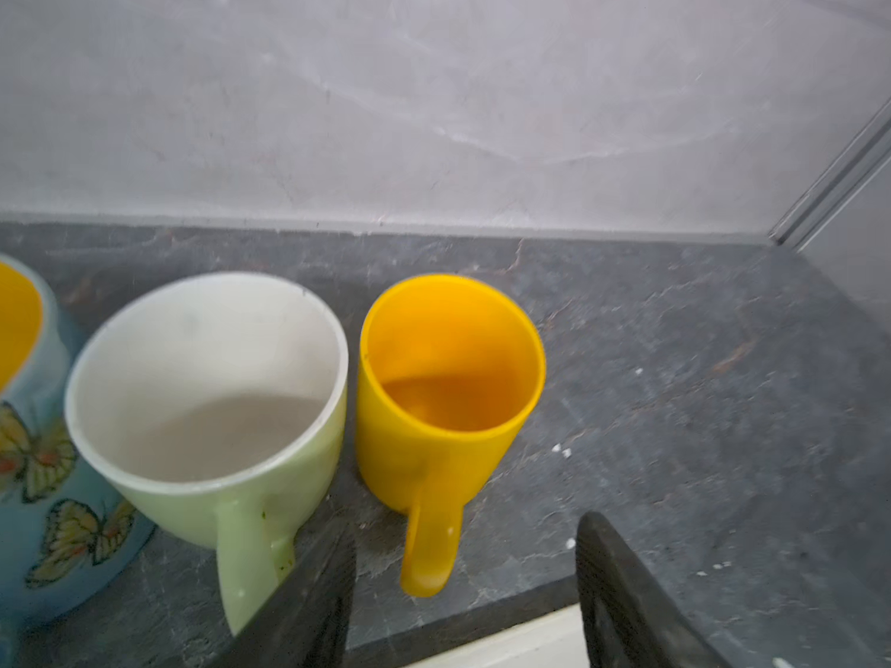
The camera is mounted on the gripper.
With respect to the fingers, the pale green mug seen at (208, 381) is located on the left.
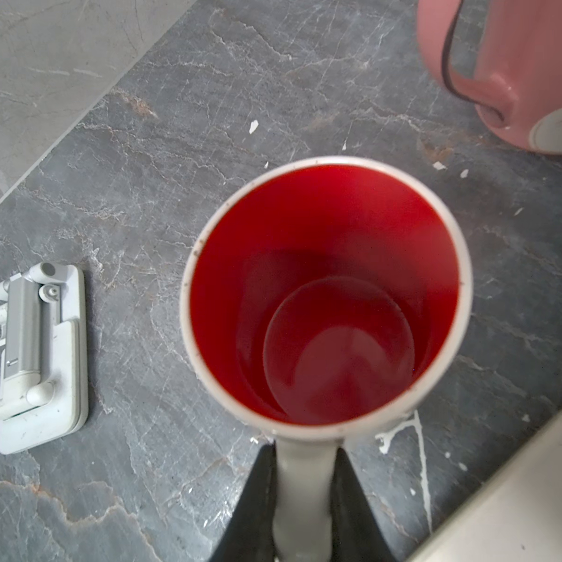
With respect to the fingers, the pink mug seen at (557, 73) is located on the right.
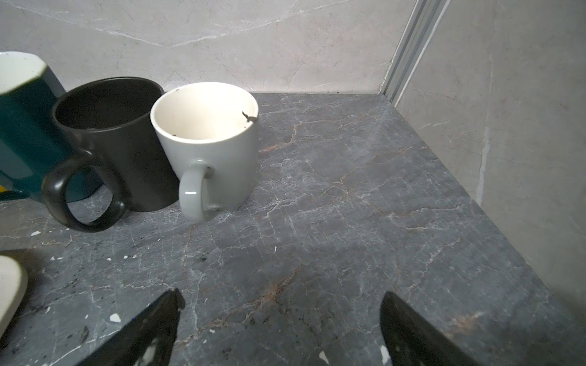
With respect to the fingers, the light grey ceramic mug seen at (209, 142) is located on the left.
